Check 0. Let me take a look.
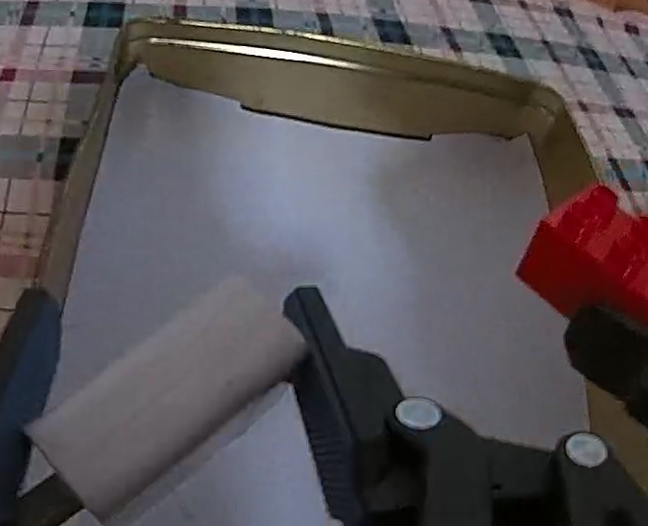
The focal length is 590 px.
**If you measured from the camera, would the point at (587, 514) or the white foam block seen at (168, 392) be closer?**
The point at (587, 514).

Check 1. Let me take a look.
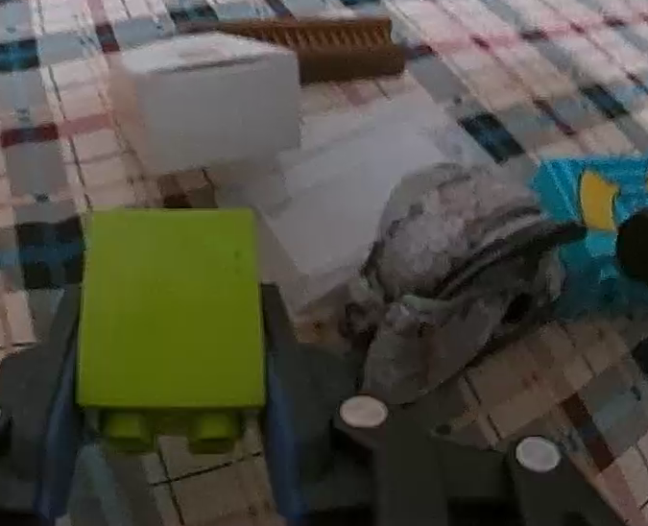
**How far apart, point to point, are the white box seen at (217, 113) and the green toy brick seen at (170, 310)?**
About 57 mm.

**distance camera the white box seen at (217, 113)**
About 134 mm.

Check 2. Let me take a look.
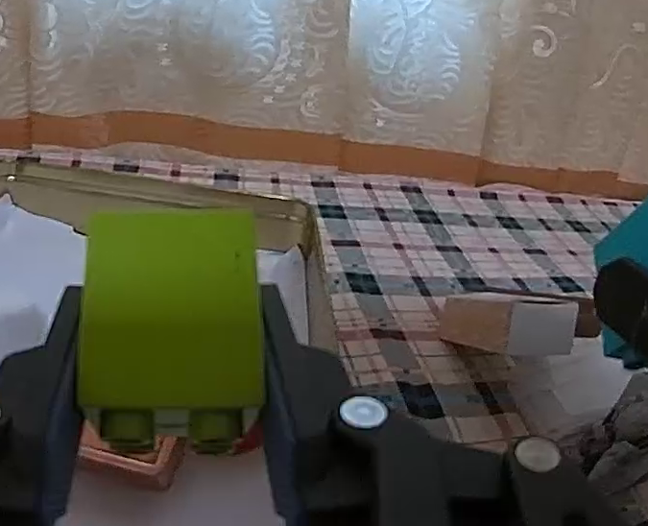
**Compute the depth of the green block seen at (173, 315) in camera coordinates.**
About 97 mm.

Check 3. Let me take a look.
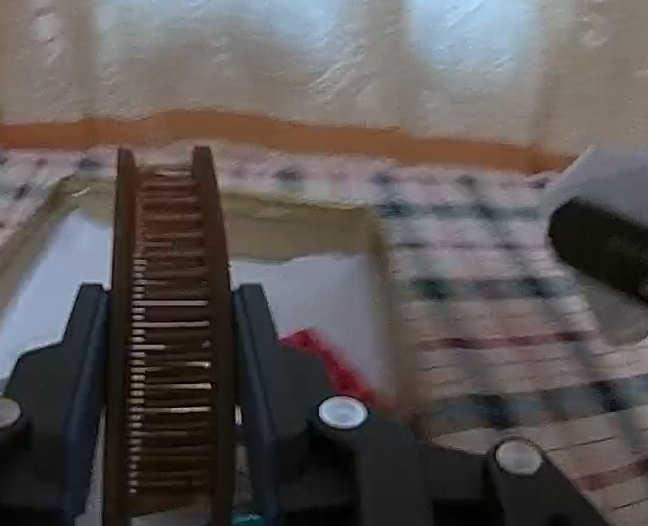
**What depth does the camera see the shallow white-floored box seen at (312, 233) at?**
About 355 mm.

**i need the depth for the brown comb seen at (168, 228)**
About 124 mm.

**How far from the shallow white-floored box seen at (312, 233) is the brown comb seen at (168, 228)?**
About 233 mm.

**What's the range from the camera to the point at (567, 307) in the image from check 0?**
About 140 mm.

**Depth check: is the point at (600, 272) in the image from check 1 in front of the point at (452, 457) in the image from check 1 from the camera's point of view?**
No.

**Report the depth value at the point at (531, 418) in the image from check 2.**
About 273 mm.

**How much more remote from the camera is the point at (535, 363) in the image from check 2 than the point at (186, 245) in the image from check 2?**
About 194 mm.

